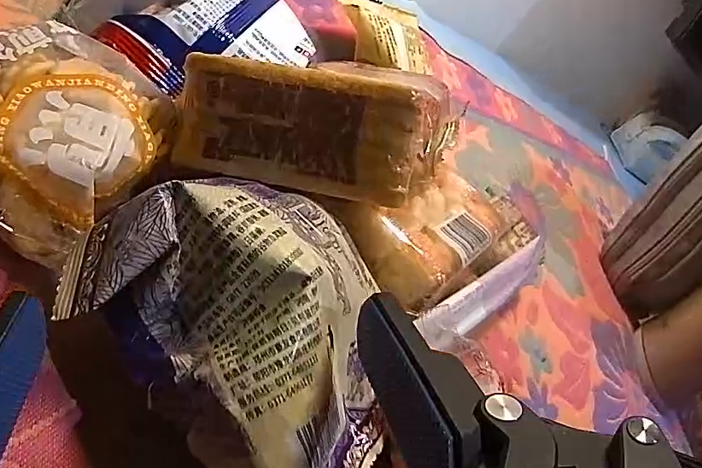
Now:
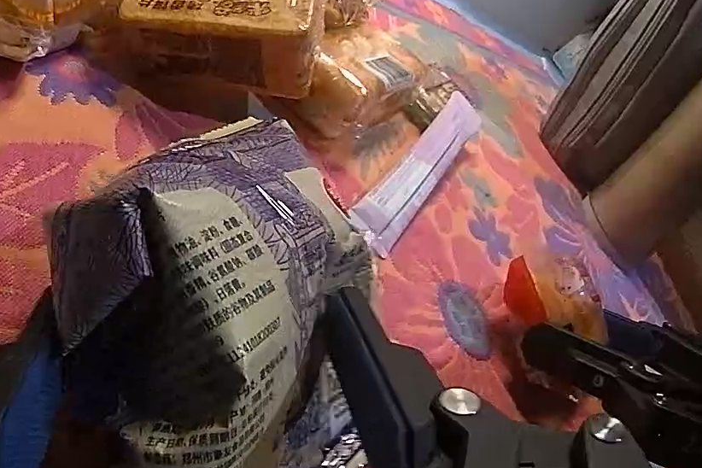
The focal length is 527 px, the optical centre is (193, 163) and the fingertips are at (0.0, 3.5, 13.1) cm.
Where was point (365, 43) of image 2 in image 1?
[438, 196]
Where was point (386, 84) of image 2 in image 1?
[462, 258]
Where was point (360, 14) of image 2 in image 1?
[439, 159]
